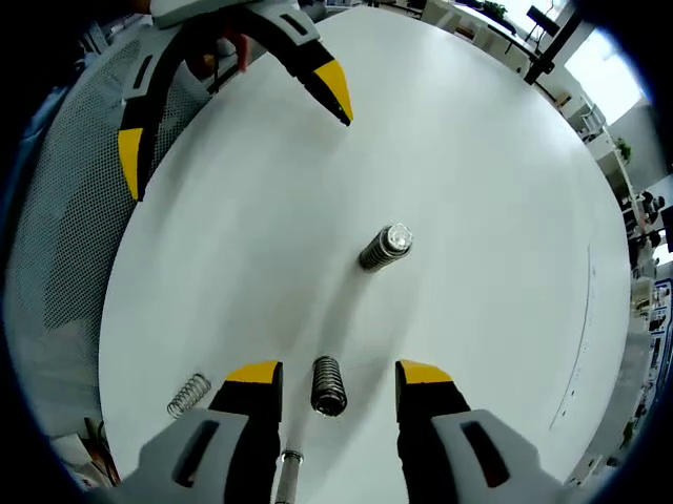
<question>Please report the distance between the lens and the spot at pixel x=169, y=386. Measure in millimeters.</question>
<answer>117 mm</answer>
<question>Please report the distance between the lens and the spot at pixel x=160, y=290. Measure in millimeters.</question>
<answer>131 mm</answer>
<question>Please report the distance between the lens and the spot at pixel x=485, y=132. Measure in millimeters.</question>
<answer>188 mm</answer>
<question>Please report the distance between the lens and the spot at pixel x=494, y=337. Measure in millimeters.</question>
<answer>147 mm</answer>
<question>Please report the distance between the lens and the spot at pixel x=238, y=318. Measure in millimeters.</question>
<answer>134 mm</answer>
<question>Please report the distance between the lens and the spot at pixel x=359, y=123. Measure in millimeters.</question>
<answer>169 mm</answer>
